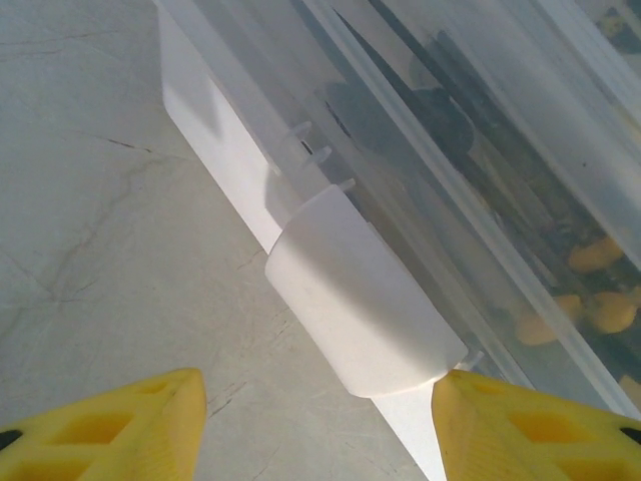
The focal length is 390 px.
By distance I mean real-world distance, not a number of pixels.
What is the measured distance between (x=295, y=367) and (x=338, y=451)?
0.04 m

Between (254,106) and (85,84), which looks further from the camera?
(85,84)

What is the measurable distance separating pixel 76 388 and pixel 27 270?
0.04m

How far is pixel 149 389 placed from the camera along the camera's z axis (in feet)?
0.26

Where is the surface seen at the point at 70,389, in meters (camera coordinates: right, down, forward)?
(-0.082, 0.049, 0.130)

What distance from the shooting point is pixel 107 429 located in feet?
0.23

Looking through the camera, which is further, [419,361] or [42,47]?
[42,47]

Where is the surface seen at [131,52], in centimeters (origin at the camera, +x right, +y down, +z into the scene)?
(-8.6, -8.9, 18.2)

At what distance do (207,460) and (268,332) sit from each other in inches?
1.95

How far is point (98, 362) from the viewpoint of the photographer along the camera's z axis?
13.5cm

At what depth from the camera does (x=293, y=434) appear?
14.9cm

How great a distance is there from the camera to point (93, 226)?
0.15m

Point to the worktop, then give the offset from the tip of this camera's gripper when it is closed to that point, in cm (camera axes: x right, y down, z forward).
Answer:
(100, 200), offset (-8.5, -5.1, 6.2)

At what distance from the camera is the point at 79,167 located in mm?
156

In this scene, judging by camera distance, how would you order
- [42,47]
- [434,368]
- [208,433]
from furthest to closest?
[42,47] → [208,433] → [434,368]

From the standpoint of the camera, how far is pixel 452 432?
82 mm

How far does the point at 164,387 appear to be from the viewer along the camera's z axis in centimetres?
7.9

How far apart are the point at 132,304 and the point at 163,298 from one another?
11 millimetres
